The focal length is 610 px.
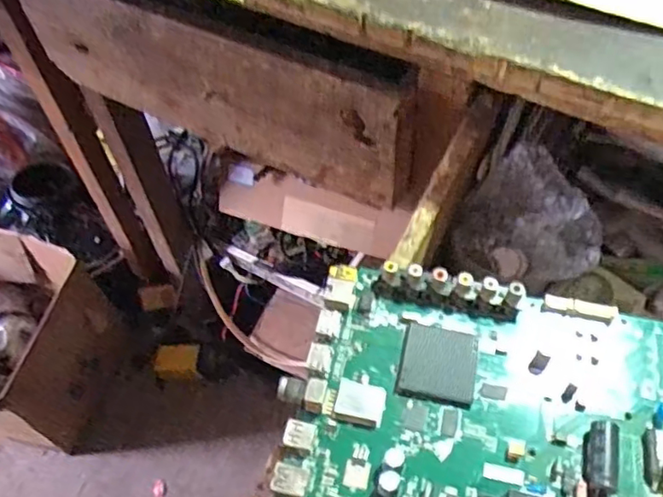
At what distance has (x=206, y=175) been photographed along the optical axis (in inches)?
39.06

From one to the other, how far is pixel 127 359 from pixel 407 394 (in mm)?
892

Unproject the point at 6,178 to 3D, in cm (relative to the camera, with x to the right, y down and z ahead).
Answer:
(-70.3, -15.1, 132.3)

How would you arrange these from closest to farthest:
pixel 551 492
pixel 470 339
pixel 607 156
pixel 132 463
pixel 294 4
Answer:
pixel 551 492 < pixel 470 339 < pixel 294 4 < pixel 607 156 < pixel 132 463

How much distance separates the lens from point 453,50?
1.124 ft

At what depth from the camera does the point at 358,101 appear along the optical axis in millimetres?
447

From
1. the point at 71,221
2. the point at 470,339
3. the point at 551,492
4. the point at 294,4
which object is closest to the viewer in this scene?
the point at 551,492

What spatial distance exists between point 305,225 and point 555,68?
0.548 m

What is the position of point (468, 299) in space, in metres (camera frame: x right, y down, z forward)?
(0.077, 0.029, 0.341)

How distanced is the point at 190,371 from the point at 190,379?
0.53 inches

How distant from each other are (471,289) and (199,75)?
12.52 inches

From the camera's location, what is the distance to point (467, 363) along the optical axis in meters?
0.326

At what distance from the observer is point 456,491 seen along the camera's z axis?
29.0cm

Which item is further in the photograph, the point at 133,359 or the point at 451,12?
the point at 133,359

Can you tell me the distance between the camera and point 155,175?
0.891 metres

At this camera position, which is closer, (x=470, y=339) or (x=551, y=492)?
(x=551, y=492)

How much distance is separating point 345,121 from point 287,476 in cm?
27.6

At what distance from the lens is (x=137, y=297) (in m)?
1.182

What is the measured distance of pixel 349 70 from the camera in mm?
434

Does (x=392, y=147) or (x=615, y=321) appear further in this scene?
(x=392, y=147)

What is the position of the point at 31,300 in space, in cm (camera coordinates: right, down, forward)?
(-52.1, 8.9, 106.6)

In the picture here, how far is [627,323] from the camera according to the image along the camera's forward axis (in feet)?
1.106

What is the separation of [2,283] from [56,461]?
317 millimetres
